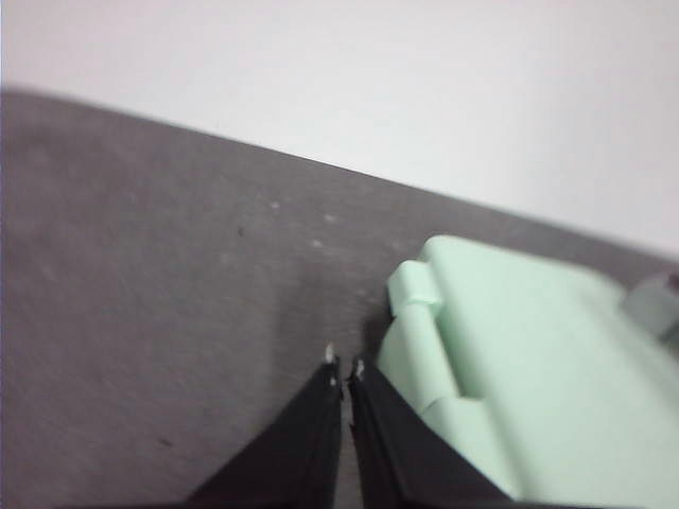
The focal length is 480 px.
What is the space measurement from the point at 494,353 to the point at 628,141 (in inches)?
25.77

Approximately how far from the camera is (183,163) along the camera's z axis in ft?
1.828

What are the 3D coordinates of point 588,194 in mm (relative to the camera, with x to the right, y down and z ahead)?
(389, -98, 783)

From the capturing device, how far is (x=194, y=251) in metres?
0.406

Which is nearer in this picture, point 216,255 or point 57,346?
point 57,346

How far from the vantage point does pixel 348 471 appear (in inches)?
10.48

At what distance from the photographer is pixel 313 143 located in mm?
715

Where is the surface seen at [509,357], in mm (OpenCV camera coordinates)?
(82, 52, 245)

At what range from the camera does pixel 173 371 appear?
0.288 metres

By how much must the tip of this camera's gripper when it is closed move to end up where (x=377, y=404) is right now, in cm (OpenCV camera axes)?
(0.6, 0.2, -4.1)

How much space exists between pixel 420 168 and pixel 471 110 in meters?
0.110

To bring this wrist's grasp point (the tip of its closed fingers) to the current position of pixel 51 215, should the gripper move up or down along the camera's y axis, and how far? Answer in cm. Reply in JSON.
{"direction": "up", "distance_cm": 5.8}

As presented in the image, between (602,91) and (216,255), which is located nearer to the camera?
(216,255)

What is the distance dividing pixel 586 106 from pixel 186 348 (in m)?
0.674

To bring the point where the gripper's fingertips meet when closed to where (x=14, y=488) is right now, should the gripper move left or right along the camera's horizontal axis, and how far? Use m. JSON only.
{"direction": "left", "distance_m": 0.143}

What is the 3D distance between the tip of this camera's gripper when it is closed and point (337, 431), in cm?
2.7

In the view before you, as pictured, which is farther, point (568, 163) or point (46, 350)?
point (568, 163)

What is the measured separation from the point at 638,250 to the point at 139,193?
76.2cm

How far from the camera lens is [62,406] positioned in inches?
9.71

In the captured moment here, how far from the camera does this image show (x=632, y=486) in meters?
0.191

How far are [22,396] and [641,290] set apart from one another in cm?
37.1

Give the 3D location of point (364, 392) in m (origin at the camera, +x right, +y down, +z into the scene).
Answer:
(0.003, 0.028, 0.097)

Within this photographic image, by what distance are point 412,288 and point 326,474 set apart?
21.4 centimetres

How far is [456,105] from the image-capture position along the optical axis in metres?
0.704

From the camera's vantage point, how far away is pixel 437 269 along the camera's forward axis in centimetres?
32.1

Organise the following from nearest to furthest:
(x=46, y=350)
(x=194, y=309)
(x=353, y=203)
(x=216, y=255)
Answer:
(x=46, y=350)
(x=194, y=309)
(x=216, y=255)
(x=353, y=203)

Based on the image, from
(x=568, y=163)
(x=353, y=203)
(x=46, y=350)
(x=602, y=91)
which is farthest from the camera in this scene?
(x=568, y=163)
